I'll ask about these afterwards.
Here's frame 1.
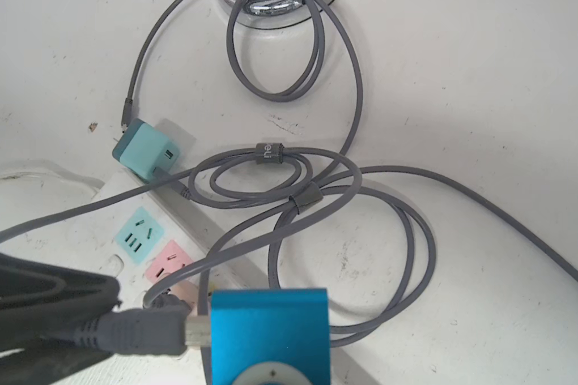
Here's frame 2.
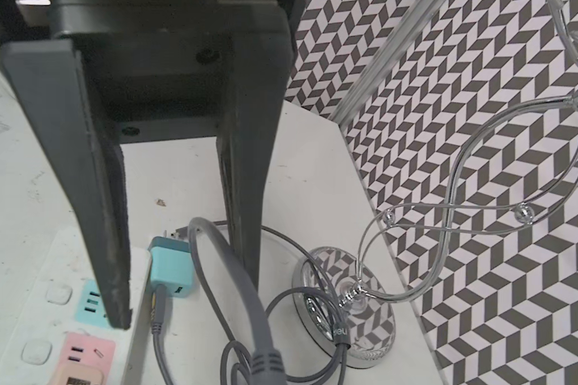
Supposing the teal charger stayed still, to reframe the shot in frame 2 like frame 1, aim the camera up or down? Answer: down
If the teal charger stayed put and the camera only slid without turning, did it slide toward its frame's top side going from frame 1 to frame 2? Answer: yes
